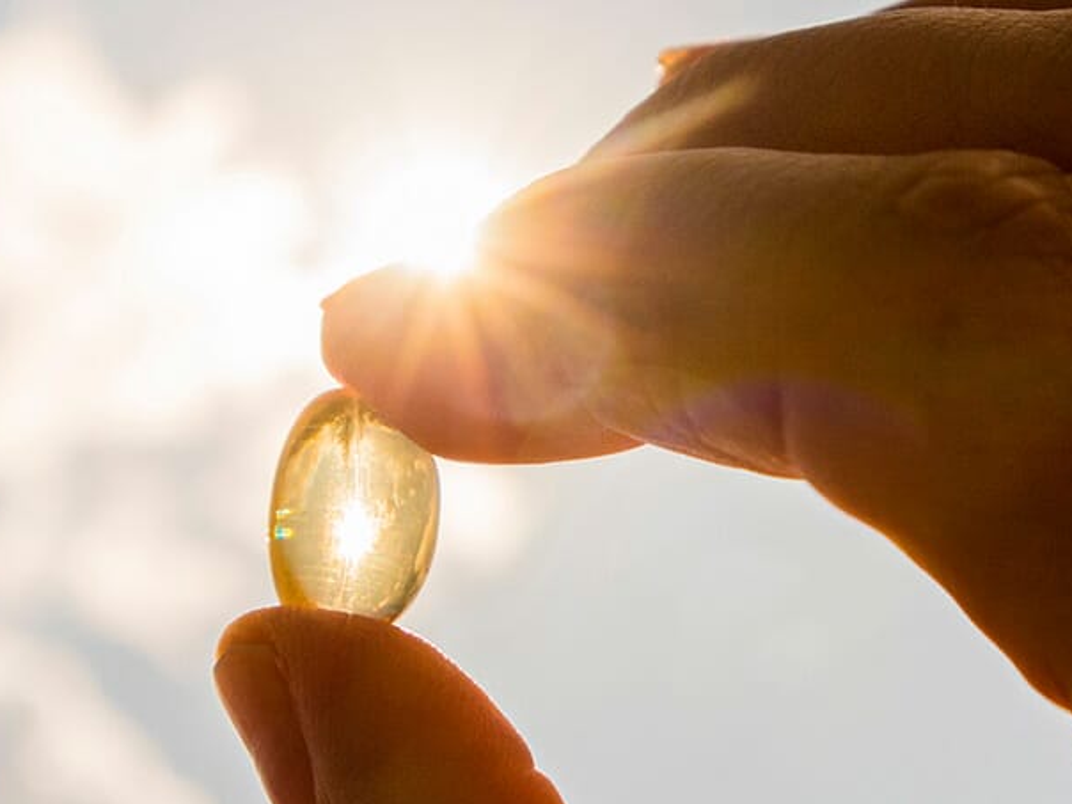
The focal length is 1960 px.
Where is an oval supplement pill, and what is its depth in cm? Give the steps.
Pixel: (352, 512)
Edge pixels: (343, 393), (359, 611)
Apparent size = sqrt((359 - 343)^2 + (611 - 393)^2) = 219 px
Real size ≈ 1.4 cm
Depth = focal length * real size / apparent size = 1960 * 1.4 / 219 = 12.5 cm
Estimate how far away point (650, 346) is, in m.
0.093
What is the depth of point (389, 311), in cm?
11.1
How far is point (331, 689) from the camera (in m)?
0.097
